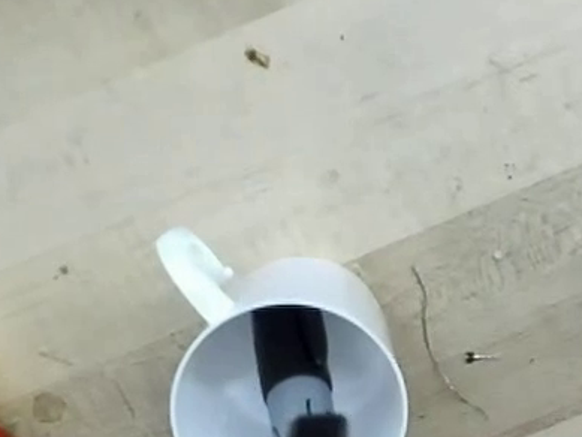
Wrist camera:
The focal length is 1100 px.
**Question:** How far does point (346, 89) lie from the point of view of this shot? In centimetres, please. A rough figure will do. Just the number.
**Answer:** 40

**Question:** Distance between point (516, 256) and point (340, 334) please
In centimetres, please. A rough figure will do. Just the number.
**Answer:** 8

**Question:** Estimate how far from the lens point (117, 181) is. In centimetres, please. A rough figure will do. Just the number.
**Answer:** 41

